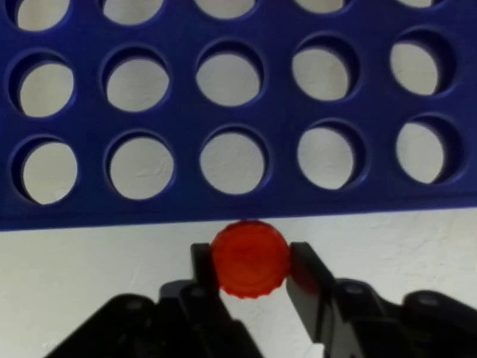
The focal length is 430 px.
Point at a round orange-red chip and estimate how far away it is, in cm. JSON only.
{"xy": [249, 244], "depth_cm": 15.9}
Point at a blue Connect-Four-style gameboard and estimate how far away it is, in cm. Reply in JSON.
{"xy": [180, 37], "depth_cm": 16.0}
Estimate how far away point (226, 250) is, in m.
0.160
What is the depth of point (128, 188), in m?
0.303
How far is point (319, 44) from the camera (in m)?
0.165
